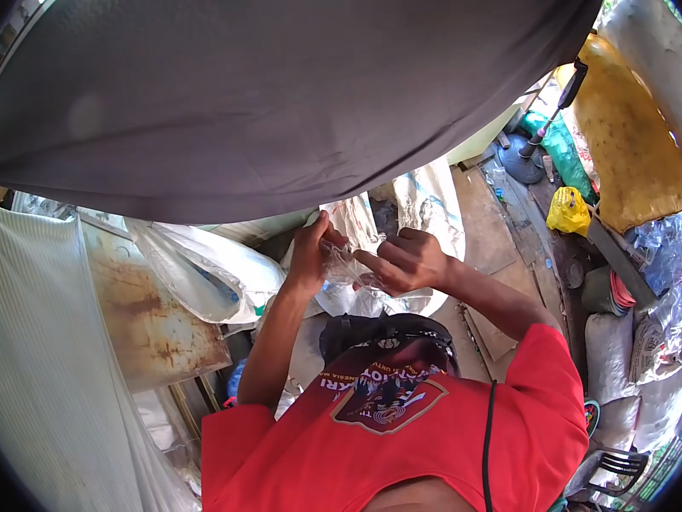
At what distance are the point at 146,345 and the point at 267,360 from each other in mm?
740

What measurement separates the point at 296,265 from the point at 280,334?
4.51 inches

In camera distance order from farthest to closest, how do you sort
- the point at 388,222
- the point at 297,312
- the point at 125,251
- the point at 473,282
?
the point at 388,222, the point at 125,251, the point at 297,312, the point at 473,282

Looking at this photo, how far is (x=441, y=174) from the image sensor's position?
2.933ft

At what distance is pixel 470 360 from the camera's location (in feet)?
4.467

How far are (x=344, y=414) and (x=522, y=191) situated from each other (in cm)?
178.8

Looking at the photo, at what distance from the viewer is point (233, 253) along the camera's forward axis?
3.363ft

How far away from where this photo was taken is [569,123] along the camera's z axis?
1117mm

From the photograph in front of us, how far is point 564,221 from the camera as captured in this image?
1.240 meters

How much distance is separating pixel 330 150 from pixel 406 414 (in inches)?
25.95

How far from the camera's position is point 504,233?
1385 mm

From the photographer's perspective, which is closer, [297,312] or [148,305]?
[297,312]

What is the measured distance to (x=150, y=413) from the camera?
29.31 inches

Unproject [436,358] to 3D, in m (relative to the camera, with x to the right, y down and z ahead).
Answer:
(0.179, 0.197, 0.447)

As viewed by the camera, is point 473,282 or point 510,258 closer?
point 473,282

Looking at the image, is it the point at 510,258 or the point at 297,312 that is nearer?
the point at 297,312

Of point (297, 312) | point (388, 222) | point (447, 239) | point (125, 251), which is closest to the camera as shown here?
point (297, 312)

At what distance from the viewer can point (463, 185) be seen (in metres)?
1.454

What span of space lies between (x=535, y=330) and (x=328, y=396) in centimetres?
33.5

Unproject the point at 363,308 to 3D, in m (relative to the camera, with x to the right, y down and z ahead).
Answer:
(0.109, 0.261, 1.273)

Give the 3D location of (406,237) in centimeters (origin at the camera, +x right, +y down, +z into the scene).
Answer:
(8.6, -2.3, 33.6)

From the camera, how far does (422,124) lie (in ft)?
2.370

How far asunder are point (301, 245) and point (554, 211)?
5.750 ft
